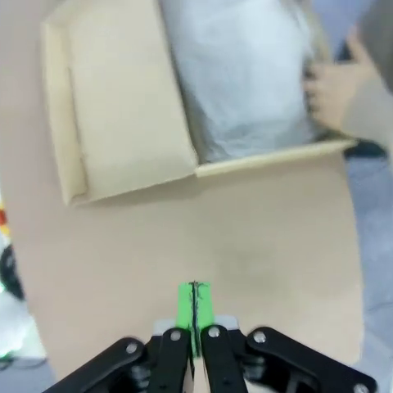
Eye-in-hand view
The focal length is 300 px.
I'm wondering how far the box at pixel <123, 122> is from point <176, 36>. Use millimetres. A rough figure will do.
That's roughly 146 millimeters.
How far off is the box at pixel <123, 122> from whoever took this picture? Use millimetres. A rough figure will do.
That's 386 millimeters.
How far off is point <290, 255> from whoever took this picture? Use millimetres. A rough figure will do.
455 millimeters, roughly.
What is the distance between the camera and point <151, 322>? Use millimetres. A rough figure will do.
Close to 460 millimeters.
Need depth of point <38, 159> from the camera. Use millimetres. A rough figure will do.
Roughly 462 millimeters from the viewpoint.
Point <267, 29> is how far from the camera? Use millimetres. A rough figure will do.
I'd say 341 millimeters.
